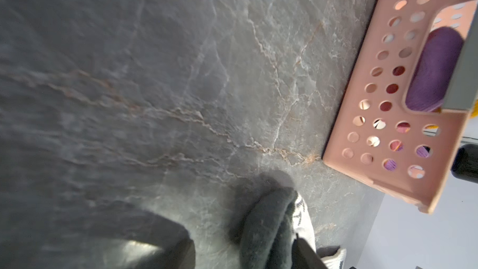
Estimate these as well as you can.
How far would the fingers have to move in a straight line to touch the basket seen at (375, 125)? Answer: 0.148 metres.
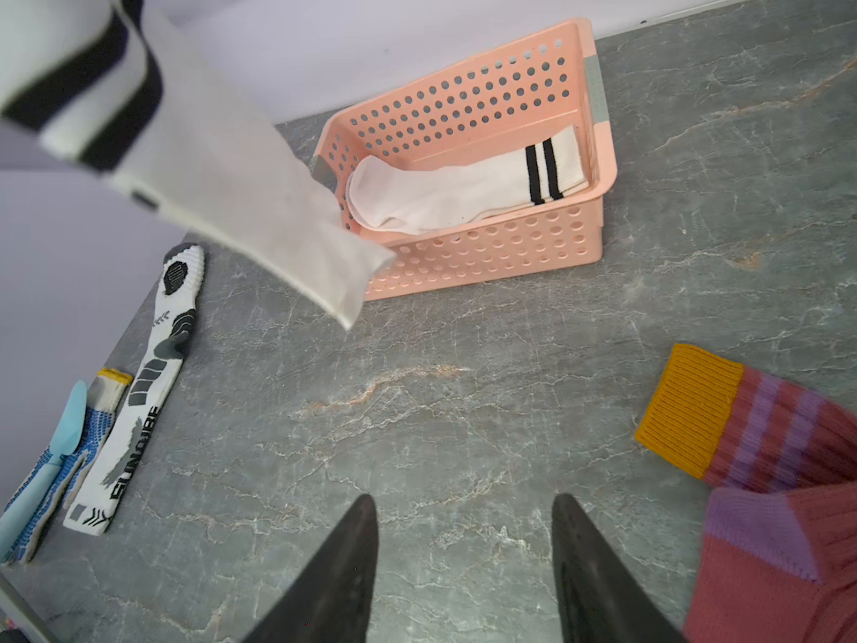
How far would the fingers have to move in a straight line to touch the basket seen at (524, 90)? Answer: 0.374 metres.
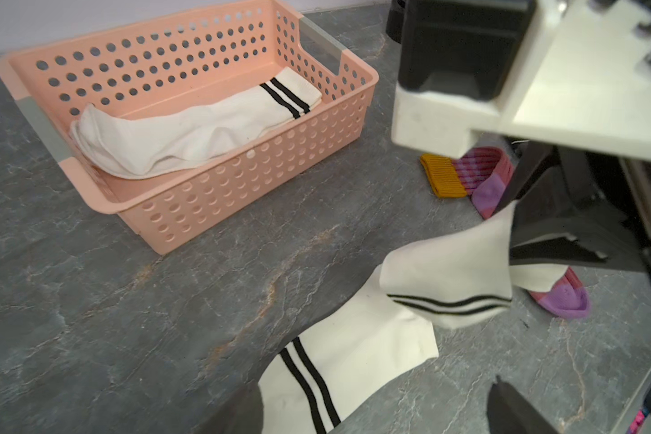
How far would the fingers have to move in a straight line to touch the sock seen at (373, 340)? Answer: 0.185 metres.
